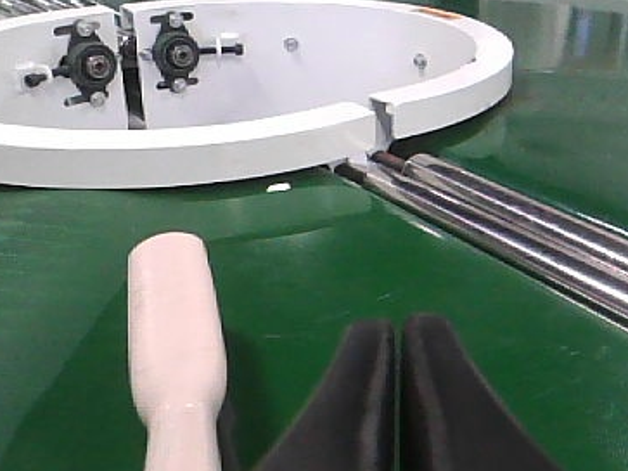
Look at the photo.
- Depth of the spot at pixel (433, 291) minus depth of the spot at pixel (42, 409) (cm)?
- ~8.0 cm
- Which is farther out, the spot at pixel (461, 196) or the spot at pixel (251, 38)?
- The spot at pixel (251, 38)
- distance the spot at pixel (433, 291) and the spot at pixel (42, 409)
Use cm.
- ~21.6 cm
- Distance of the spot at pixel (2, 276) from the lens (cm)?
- ~54.1 cm
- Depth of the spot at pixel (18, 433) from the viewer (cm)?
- ~40.7 cm
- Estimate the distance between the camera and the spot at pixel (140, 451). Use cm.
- ~39.0 cm
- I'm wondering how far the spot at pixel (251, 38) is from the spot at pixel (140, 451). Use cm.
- ~85.0 cm
